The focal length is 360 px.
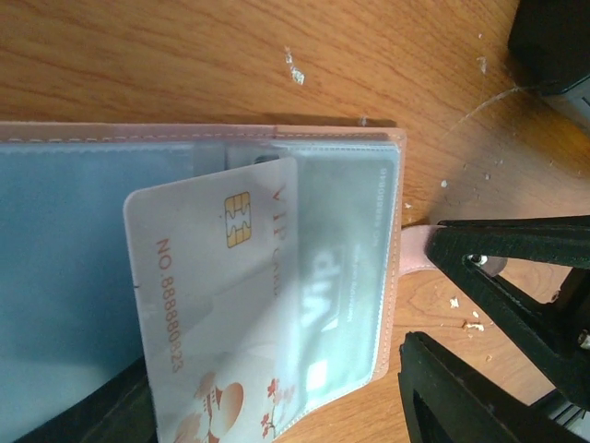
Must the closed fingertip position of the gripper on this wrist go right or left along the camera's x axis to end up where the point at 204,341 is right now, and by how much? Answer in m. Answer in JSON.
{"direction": "left", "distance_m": 0.021}

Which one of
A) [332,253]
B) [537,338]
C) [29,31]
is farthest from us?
[537,338]

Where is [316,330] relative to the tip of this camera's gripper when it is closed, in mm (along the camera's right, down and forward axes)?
(7, 1, 25)

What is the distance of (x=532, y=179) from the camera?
0.23 metres

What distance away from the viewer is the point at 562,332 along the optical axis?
0.467ft

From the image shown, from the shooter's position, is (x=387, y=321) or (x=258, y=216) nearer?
(x=258, y=216)

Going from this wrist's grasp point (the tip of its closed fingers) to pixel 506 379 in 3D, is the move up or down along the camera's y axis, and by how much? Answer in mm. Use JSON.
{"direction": "down", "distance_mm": 96}

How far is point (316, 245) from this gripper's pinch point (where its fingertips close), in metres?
0.03

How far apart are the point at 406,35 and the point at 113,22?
9.7 centimetres

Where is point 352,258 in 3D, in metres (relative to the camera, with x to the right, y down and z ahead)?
(0.021, 0.012, 0.123)

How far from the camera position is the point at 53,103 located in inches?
2.81

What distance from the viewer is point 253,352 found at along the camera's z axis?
9.6 cm

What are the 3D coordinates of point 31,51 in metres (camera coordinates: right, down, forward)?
(-0.049, -0.032, 0.068)

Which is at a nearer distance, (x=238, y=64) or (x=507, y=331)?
(x=238, y=64)

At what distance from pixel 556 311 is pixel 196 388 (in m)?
0.15

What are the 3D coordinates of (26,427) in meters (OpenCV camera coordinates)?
(-0.060, 0.046, 0.080)

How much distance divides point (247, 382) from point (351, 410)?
0.09 metres

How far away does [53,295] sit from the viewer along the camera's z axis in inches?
2.99

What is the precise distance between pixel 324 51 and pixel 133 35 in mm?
54

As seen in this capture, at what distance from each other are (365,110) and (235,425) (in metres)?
0.10

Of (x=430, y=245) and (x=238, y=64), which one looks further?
(x=430, y=245)

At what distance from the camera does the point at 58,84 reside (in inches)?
2.80

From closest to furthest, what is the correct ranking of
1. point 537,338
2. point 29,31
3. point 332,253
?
point 29,31 → point 332,253 → point 537,338

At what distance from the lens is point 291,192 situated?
0.326ft

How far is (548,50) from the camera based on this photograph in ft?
0.50

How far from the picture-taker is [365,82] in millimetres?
121

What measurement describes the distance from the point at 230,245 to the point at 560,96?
148mm
